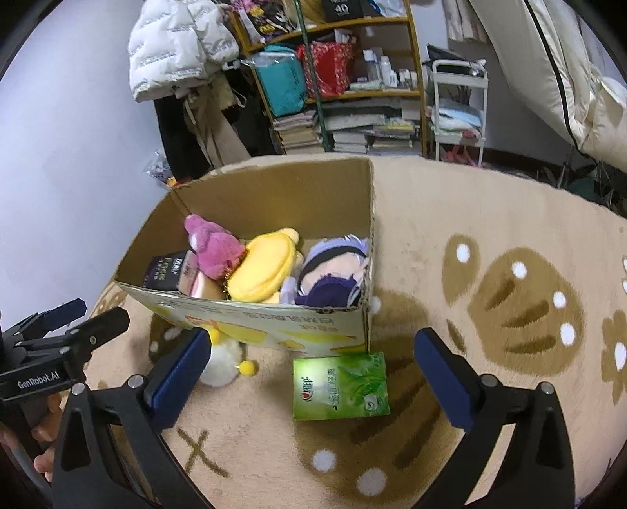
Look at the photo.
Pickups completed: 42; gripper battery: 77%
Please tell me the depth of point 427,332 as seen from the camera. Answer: 9.8 centimeters
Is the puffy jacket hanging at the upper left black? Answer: No, it's white.
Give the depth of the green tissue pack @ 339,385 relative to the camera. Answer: 16.9 centimeters
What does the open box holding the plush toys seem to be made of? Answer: Cardboard.
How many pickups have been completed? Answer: 42 pickups have been completed.
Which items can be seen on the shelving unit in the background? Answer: Bags, bottles, and stacks of books or papers.
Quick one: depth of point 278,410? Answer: 19.0 centimeters
